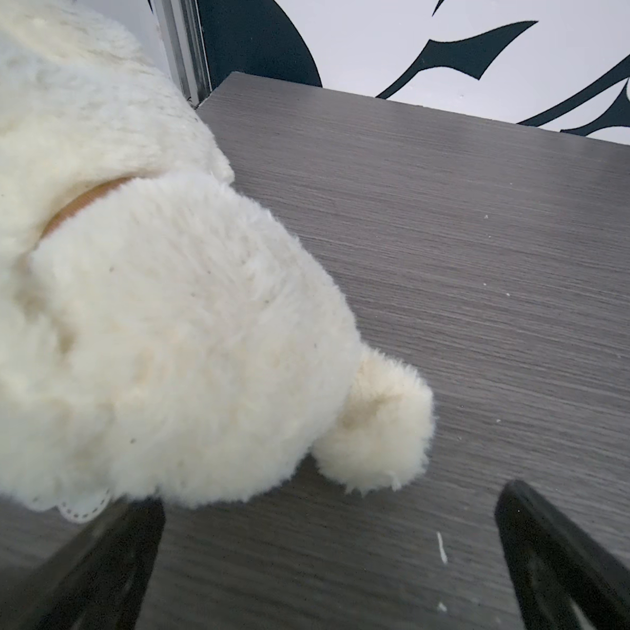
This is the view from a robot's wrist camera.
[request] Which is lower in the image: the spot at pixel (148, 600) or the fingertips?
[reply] the spot at pixel (148, 600)
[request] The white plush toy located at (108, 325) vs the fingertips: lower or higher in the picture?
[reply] higher
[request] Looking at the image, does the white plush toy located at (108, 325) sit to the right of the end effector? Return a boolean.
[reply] false
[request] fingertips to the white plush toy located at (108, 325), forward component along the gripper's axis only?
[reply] 0.9 centimeters
